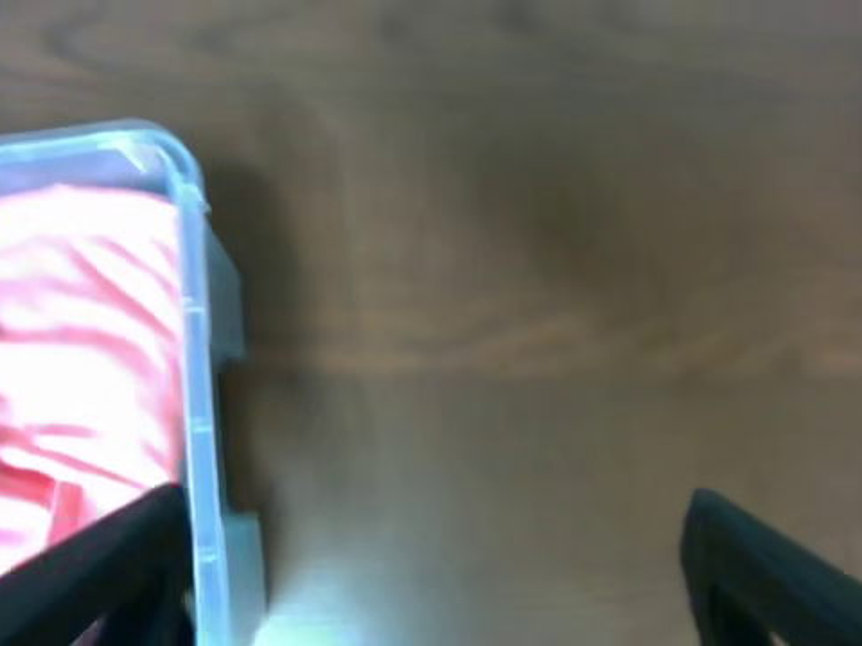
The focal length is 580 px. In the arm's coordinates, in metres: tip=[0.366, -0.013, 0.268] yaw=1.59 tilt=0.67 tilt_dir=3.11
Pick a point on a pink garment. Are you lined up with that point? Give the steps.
Pink garment: pixel (24, 386)
Going straight down, the gripper lands at: (421, 482)
Gap right in the image ≈ -0.166 m
Gap up in the image ≈ 0.041 m
Image right, in the arm's axes = (cos(yaw), sin(yaw)) = (cos(1.59), sin(1.59)) = (-0.019, 1.000)
Image up, in the arm's axes = (-sin(yaw), cos(yaw)) = (-1.000, -0.019)
Move = gap right × image right + gap up × image up = -0.166 × (-0.019, 1.000) + 0.041 × (-1.000, -0.019) = (-0.038, -0.167) m
Target = tip + move = (0.366, -0.013) + (-0.038, -0.167) = (0.328, -0.180) m
Length of the move = √((-0.038)² + (-0.167)²) = 0.171 m
Lined up (within 0.02 m)? 0.171 ≥ 0.02, so no
